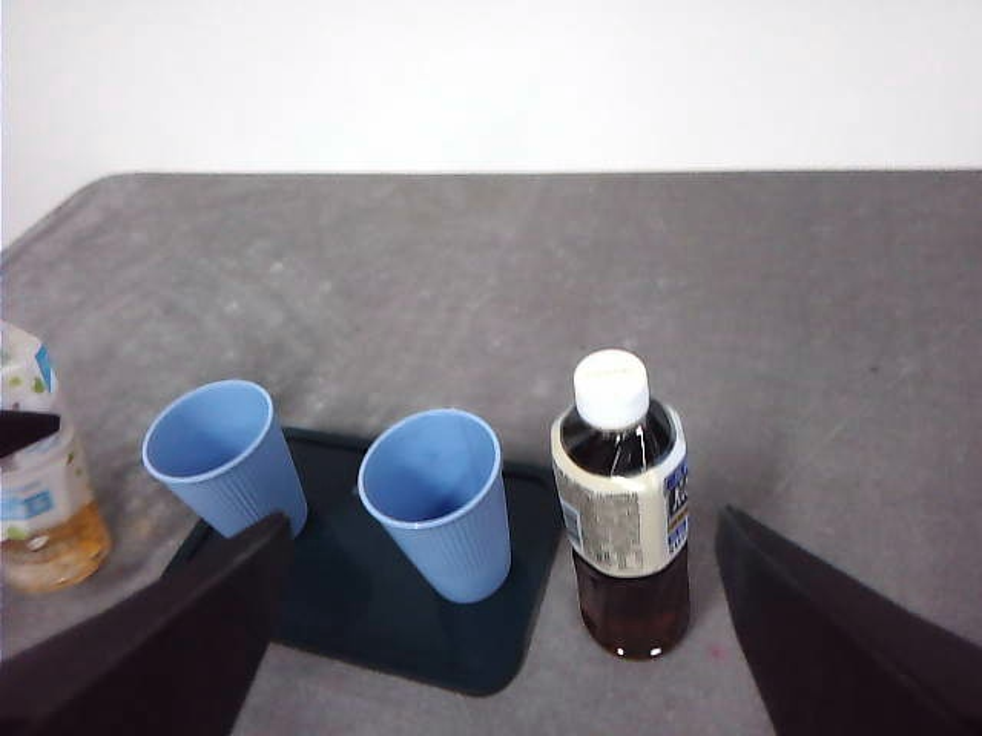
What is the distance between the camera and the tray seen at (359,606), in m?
Approximately 0.453 m

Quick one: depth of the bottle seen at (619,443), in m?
Approximately 0.292 m

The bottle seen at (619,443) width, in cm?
Approximately 5.7 cm

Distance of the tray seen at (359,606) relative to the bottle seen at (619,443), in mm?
Approximately 249 mm

